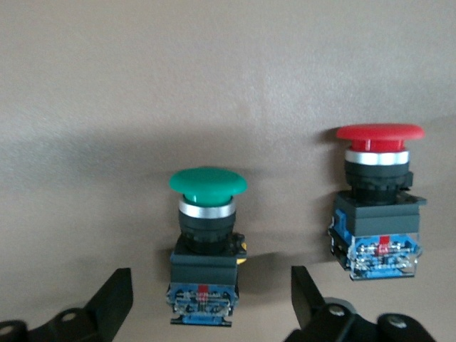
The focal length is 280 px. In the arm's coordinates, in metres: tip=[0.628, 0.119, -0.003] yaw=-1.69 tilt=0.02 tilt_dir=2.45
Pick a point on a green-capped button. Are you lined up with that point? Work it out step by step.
Green-capped button: at (208, 187)
Where the gripper would land: (211, 272)
Offset right in the picture ≈ 0.001 m
Offset up in the picture ≈ 0.057 m
Picture right, in the arm's axes = (cos(yaw), sin(yaw)) = (cos(-1.69), sin(-1.69)) = (-0.119, -0.993)
Picture up, in the arm's axes = (-sin(yaw), cos(yaw)) = (0.993, -0.119)
Move = offset right × picture right + offset up × picture up = 0.001 × (-0.119, -0.993) + 0.057 × (0.993, -0.119) = (0.056, -0.008) m
Target = tip + move = (0.628, 0.119) + (0.056, -0.008) = (0.684, 0.111) m
Distance to move = √(0.056² + (-0.008)²) = 0.057 m
Lined up (within 0.02 m)? 0.057 ≥ 0.02, so no
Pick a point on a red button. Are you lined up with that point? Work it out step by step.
Red button: at (374, 137)
Where the gripper would land: (211, 272)
Offset right in the picture ≈ 0.078 m
Offset up in the picture ≈ 0.080 m
Picture right, in the arm's axes = (cos(yaw), sin(yaw)) = (cos(-1.69), sin(-1.69)) = (-0.119, -0.993)
Picture up, in the arm's axes = (-sin(yaw), cos(yaw)) = (0.993, -0.119)
Move = offset right × picture right + offset up × picture up = 0.078 × (-0.119, -0.993) + 0.080 × (0.993, -0.119) = (0.070, -0.087) m
Target = tip + move = (0.628, 0.119) + (0.070, -0.087) = (0.698, 0.032) m
Distance to move = √(0.070² + (-0.087)²) = 0.112 m
Lined up (within 0.02 m)? 0.112 ≥ 0.02, so no
